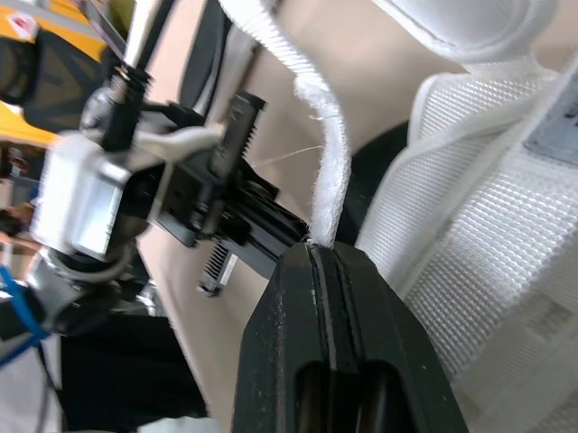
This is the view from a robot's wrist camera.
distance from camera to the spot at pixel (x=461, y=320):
7.9cm
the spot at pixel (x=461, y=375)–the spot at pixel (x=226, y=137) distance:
13.4cm
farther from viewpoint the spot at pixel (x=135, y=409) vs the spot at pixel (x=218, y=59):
the spot at pixel (x=135, y=409)
